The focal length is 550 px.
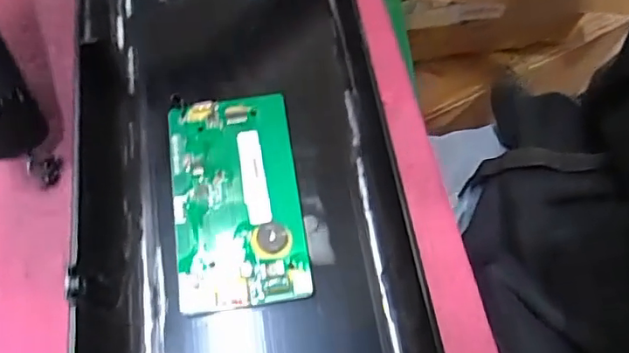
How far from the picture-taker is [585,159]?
421 mm

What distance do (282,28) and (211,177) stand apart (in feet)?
0.581

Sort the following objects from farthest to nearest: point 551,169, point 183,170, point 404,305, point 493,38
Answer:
point 493,38, point 551,169, point 183,170, point 404,305

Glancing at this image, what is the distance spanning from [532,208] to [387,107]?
19.5 cm

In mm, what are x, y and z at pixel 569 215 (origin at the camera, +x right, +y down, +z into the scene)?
(191, 29, 413)

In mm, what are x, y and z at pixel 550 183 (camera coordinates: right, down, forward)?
(182, 6, 423)

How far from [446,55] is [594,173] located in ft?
1.823

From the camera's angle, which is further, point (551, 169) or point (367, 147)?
point (551, 169)

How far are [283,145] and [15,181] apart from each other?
0.136m

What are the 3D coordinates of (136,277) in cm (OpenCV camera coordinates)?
(-8.3, 4.7, 25.5)

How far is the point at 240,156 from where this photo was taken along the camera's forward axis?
27.6 centimetres

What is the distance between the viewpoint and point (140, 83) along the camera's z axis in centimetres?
30.4

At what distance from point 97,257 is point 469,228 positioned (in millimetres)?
319

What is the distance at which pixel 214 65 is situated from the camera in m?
0.382

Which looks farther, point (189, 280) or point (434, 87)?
point (434, 87)

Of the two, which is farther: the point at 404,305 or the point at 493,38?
the point at 493,38

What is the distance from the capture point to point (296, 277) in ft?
0.820

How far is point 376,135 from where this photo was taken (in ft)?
0.928

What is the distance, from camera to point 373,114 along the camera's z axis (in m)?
0.288

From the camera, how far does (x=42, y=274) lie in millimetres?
260

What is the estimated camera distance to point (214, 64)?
0.383 meters

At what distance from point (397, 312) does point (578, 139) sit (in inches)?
10.52

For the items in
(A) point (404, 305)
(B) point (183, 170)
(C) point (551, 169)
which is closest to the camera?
(A) point (404, 305)
